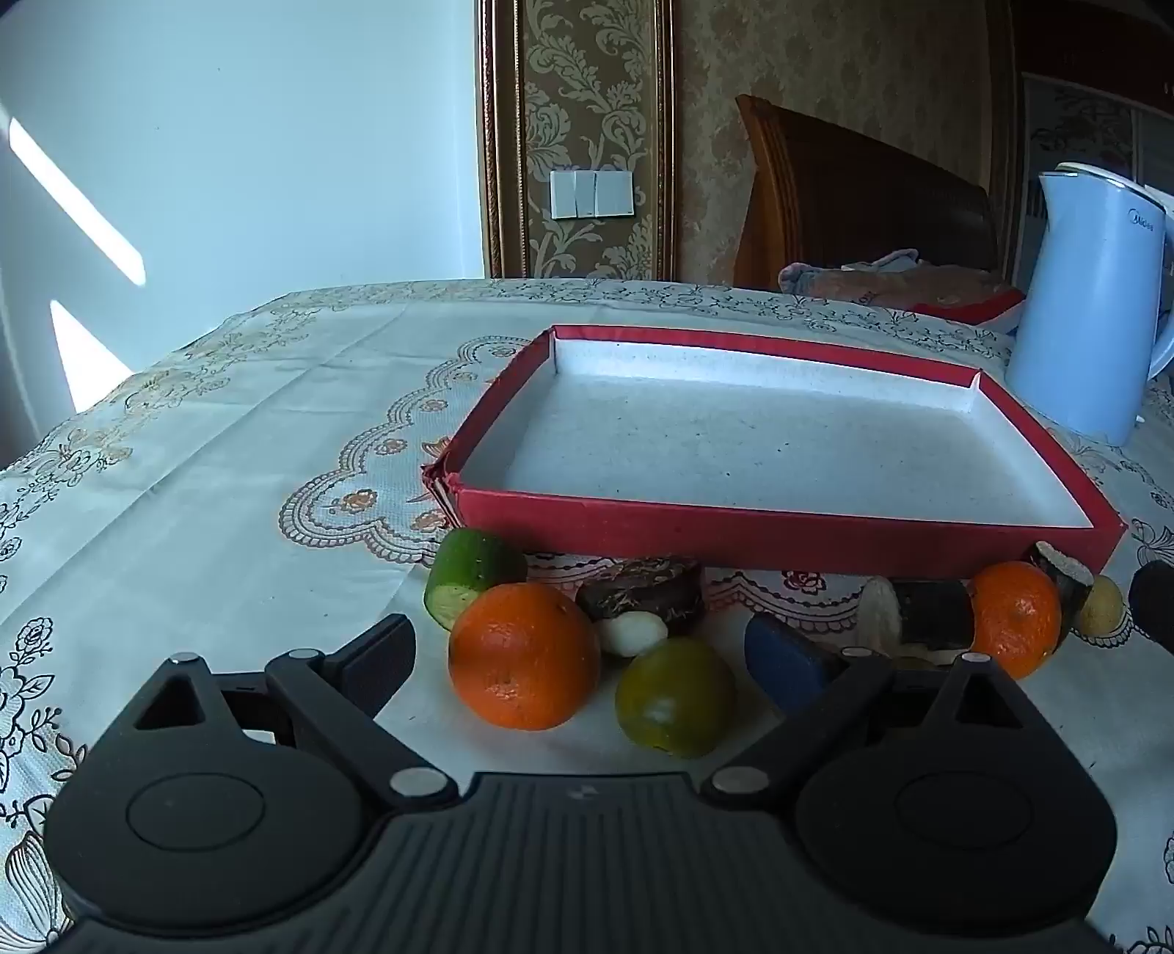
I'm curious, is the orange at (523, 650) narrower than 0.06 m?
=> yes
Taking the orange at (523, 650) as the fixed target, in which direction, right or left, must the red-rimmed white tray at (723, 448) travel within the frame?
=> left
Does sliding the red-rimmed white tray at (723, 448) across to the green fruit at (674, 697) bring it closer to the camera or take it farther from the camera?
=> closer
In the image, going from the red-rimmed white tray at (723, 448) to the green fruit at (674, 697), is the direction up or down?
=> down
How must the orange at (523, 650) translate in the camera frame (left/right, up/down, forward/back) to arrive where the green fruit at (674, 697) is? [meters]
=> right: 0.039 m; down: 0.013 m; back: 0.002 m
